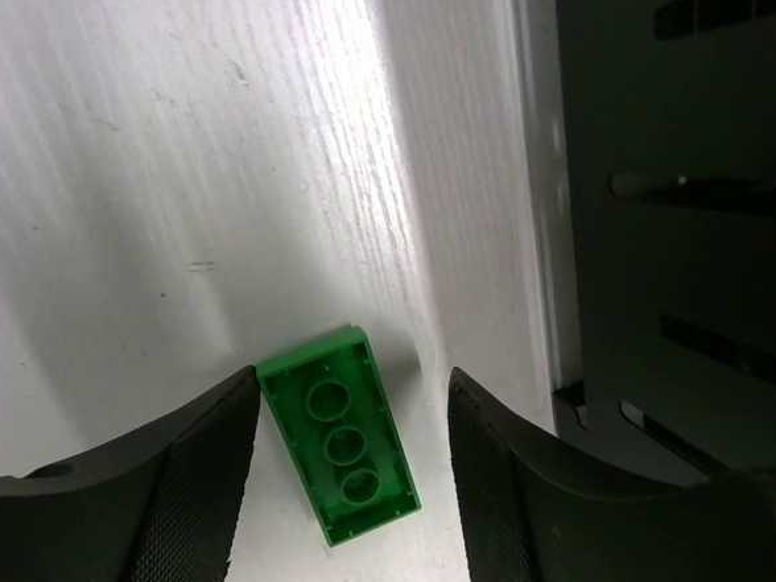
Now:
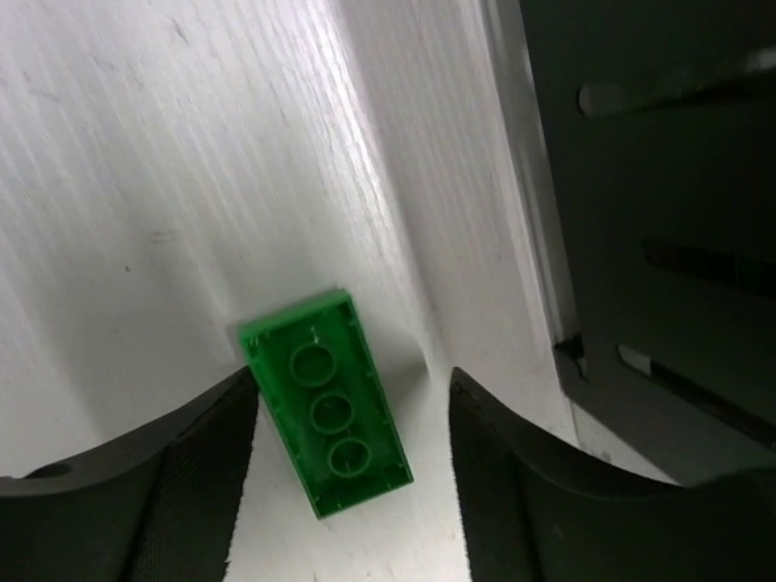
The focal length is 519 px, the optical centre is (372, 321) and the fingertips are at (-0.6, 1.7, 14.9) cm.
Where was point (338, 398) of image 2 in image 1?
[351, 431]
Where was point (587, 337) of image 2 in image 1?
[590, 388]
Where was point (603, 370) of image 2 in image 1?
[603, 421]
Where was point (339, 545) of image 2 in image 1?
[336, 572]
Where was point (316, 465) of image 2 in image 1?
[328, 494]
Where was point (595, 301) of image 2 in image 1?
[603, 359]
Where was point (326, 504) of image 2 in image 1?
[338, 532]
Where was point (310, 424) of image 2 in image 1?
[324, 456]
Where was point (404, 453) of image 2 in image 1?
[413, 481]
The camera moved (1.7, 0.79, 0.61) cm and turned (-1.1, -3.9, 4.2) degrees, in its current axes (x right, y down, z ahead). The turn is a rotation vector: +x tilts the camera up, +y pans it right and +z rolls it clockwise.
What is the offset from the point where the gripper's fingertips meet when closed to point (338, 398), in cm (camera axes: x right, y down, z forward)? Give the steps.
Same point in image 1: (351, 431)
Lens distortion: small
Without the rotation = (351, 431) rotated by (1.1, 3.9, -4.2) degrees = (394, 421)
Parallax in x = 394 - 338 = 56 px
Pixels from centre = 394 - 372 = 22 px
Depth = (focal length · move right - pixels from centre · move ahead) / parallax = (519 · 1.7 - 22 · 0.61) / 56 = (882.3 - 13.42) / 56 = 868.88 / 56 = 15.5 cm
Right of the camera = (x - centre x) · depth / focal length = (338 - 372) · 15.5 / 519 = -1.0 cm
Down from the camera = (y - centre y) · depth / focal length = (398 - 321) · 15.5 / 519 = 2.3 cm
From the fingertips = (right, down, depth) - fingertips = (-1.0, 2.3, 15.5) - (-0.6, 1.7, 14.9) = (-0.4, 0.6, 0.6) cm
If I closed now, would that point be between the fingertips? yes
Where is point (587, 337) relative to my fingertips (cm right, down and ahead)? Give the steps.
Same point in image 1: (590, 388)
Lens distortion: small
Without the rotation = (590, 388) rotated by (1.1, 3.9, -4.2) degrees = (636, 362)
Parallax in x = 636 - 587 = 49 px
Pixels from centre = 636 - 372 = 264 px
Depth = (focal length · move right - pixels from centre · move ahead) / parallax = (519 · 1.7 - 264 · 0.61) / 49 = (882.3 - 161.04) / 49 = 721.26 / 49 = 14.7 cm
Right of the camera = (x - centre x) · depth / focal length = (587 - 372) · 14.7 / 519 = 6.1 cm
Down from the camera = (y - centre y) · depth / focal length = (337 - 321) · 14.7 / 519 = 0.5 cm
From the fingertips = (right, down, depth) - fingertips = (6.1, 0.5, 14.7) - (-0.6, 1.7, 14.9) = (6.7, -1.2, -0.2) cm
If I closed now, would that point be between the fingertips? no
